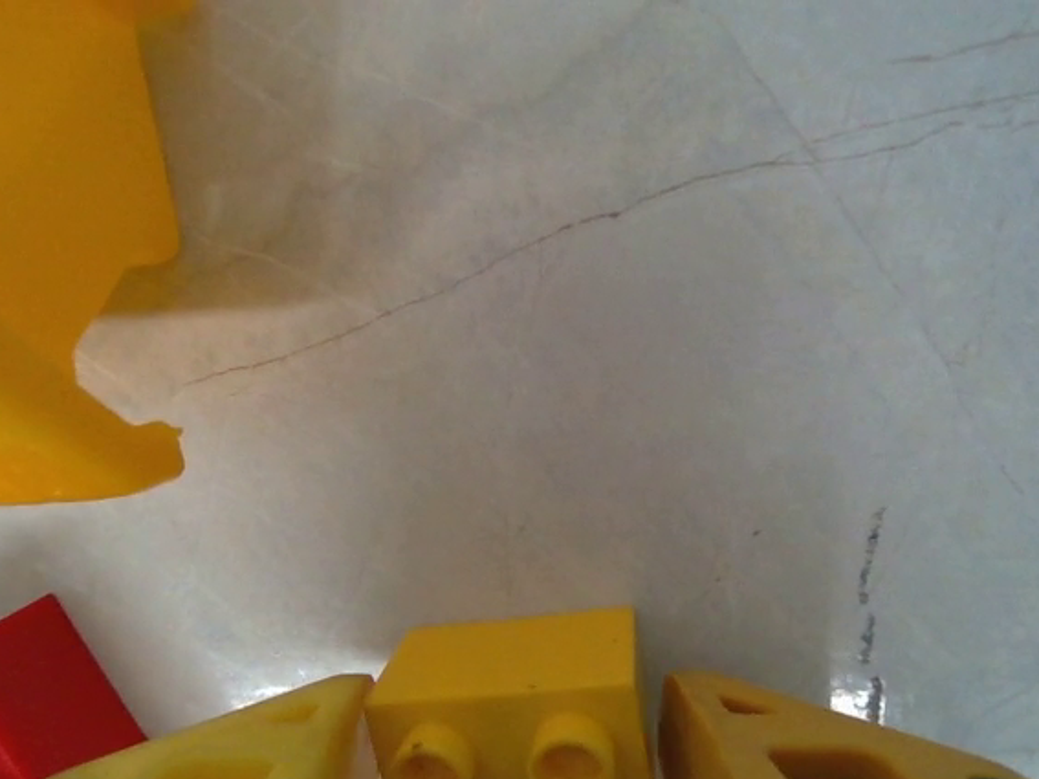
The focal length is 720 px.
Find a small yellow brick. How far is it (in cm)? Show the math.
Location: (515, 704)
Edge pixels: (381, 770), (646, 742)
Span in the image = sqrt((646 - 381)**2 + (770 - 742)**2) = 266 px
True span ~ 2.9 cm
Depth = focal length * true span / span in the image = 720 * 2.9 / 266 = 7.8 cm
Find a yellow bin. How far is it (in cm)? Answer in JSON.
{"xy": [21, 239], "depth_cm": 6.4}
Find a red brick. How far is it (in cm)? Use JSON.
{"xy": [13, 704], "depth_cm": 9.8}
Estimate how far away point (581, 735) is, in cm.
7.4
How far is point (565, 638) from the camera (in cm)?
8.9
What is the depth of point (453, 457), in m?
0.10
